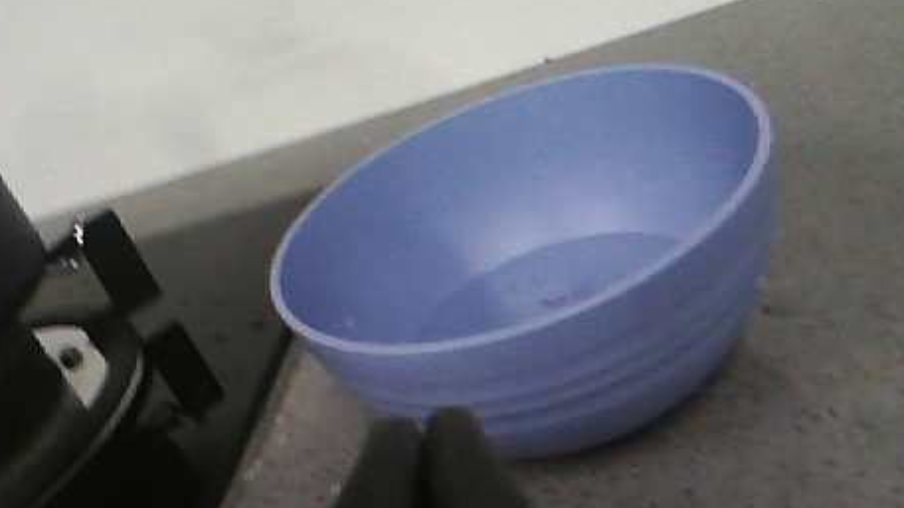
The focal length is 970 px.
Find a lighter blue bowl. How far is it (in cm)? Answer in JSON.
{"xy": [542, 263], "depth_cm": 34.7}
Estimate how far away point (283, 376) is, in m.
0.38
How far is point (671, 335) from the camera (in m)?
0.23
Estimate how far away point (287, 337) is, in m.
0.40
